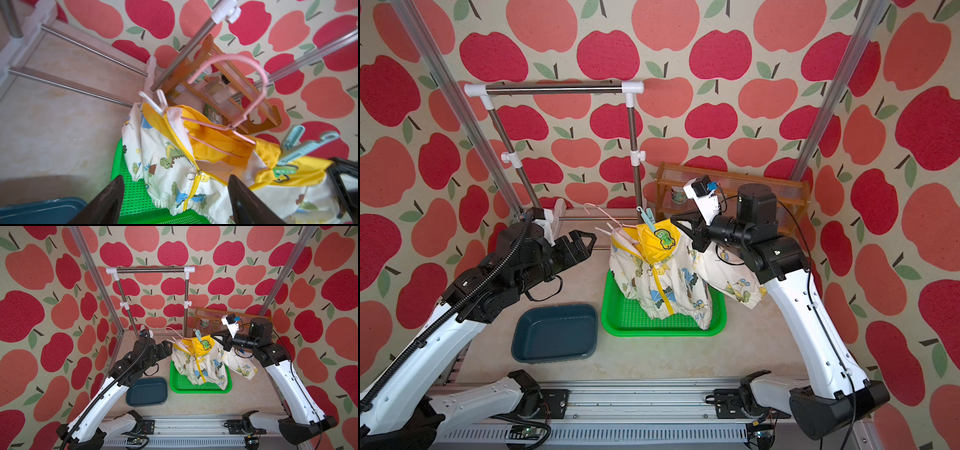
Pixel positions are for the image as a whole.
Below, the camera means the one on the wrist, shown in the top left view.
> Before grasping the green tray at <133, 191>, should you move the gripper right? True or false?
False.
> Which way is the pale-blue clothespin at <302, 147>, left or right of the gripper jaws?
right
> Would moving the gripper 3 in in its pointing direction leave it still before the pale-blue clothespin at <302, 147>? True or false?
False.
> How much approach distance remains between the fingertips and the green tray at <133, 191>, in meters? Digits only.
0.171
